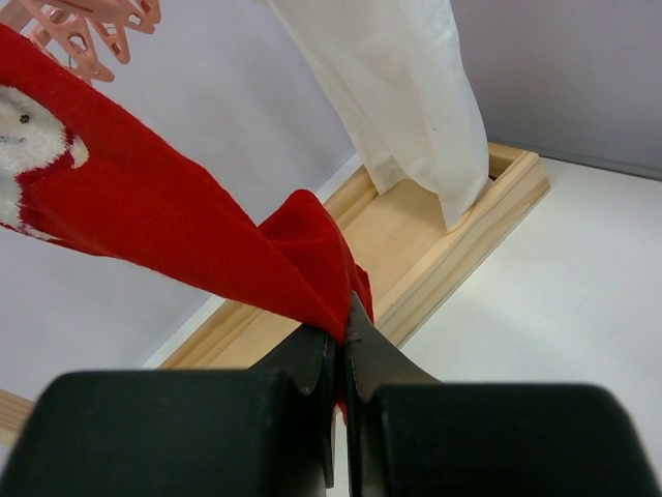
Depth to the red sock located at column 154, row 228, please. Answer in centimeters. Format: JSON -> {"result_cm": 10.9}
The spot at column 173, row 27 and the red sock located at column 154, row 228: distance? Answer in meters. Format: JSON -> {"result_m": 0.580}
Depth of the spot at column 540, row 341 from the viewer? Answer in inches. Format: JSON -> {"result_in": 13.1}
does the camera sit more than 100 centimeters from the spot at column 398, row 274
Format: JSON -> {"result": false}
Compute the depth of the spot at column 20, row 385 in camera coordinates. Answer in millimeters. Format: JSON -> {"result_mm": 651}
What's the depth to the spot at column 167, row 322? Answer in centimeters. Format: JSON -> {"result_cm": 72.3}
